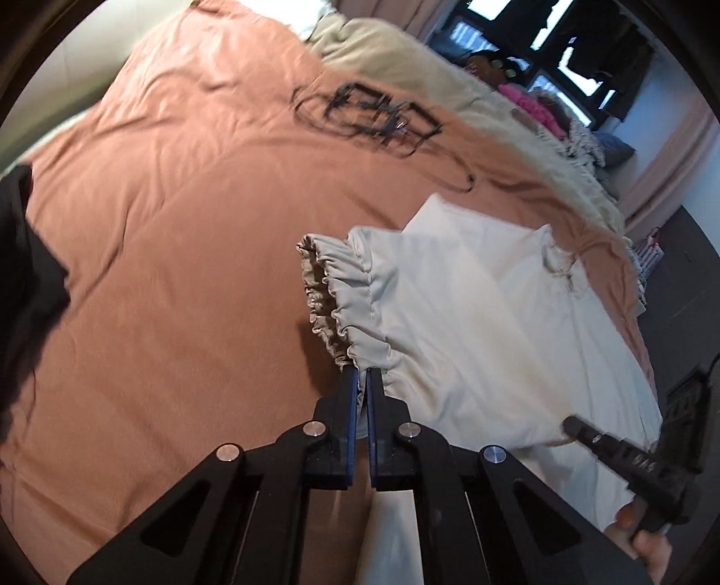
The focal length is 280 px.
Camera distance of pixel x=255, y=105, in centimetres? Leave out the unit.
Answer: 35.6
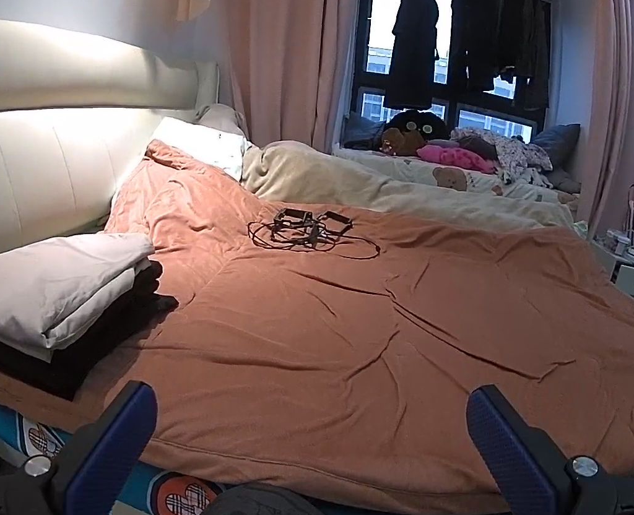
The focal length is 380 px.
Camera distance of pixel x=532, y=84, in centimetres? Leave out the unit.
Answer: 200.6
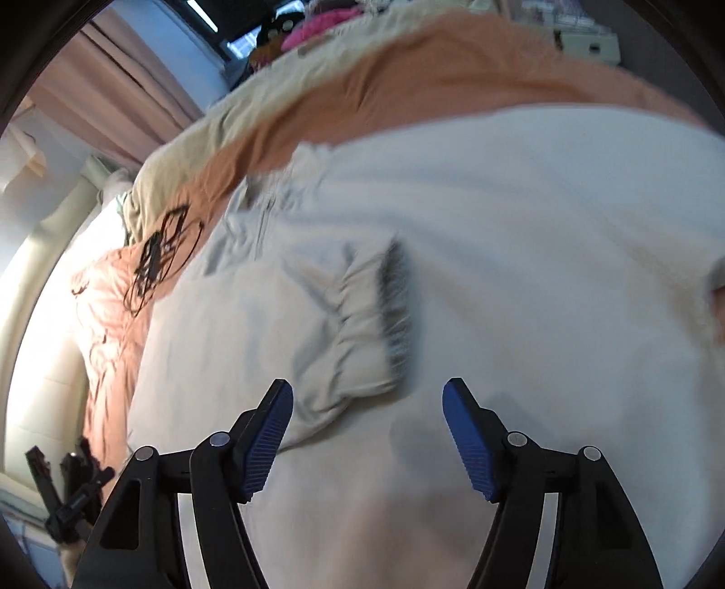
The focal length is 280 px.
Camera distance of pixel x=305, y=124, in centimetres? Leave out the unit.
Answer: 47.2
